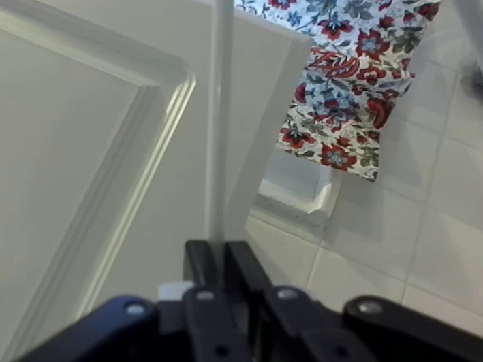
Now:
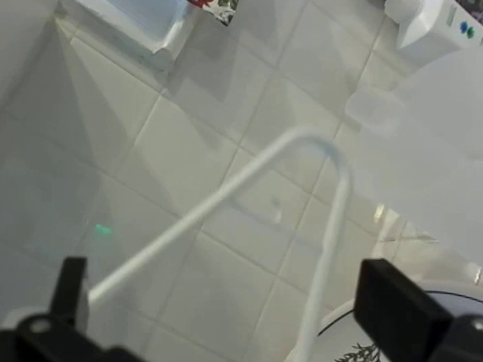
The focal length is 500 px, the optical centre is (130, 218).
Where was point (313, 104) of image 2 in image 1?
[473, 231]
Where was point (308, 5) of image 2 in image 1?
[444, 141]
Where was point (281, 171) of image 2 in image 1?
[456, 301]
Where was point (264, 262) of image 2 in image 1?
out of view
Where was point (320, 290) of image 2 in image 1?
out of view
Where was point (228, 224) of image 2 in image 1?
out of view
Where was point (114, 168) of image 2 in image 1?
hidden
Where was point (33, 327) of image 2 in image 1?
on the gripper
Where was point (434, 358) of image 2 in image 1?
on the gripper
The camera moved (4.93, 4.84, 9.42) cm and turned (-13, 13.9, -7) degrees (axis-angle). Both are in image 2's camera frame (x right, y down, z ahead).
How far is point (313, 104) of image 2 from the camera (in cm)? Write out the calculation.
In image 1: (473, 231)
Lens distortion: small
Corrected for the turn = (473, 231) rotated by (13, -13.9, 7) degrees = (323, 152)
Disparity in y = 152 - 104 = 48 px
Pixels from centre = 152 - 218 = -66 px
Depth = (focal length · move down - pixels from centre · move ahead) / disparity = (500 · 4.84 - (-66) · 9.42) / 48 = (2420 - (-621.72)) / 48 = 3041.72 / 48 = 63.4 cm
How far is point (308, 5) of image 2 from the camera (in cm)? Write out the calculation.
In image 1: (444, 141)
Lens distortion: small
Corrected for the turn = (444, 141) rotated by (13, -13.9, 7) degrees = (318, 65)
Disparity in y = 65 - 5 = 60 px
Pixels from centre = 65 - 218 = -153 px
Depth = (focal length · move down - pixels from centre · move ahead) / disparity = (500 · 4.84 - (-153) · 9.42) / 60 = (2420 - (-1441.26)) / 60 = 3861.26 / 60 = 64.4 cm
